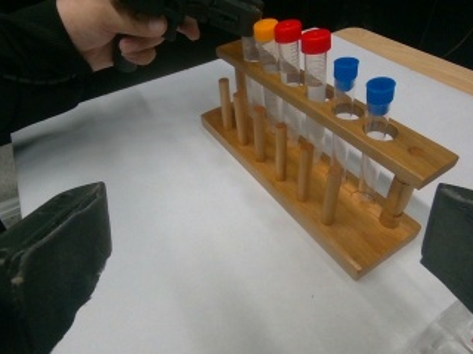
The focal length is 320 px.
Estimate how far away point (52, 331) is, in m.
0.063
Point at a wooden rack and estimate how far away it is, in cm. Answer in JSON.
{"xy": [361, 229], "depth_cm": 24.5}
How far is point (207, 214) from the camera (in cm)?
28.7
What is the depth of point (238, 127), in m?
0.312
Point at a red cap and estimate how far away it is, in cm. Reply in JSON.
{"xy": [317, 37], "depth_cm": 22.1}
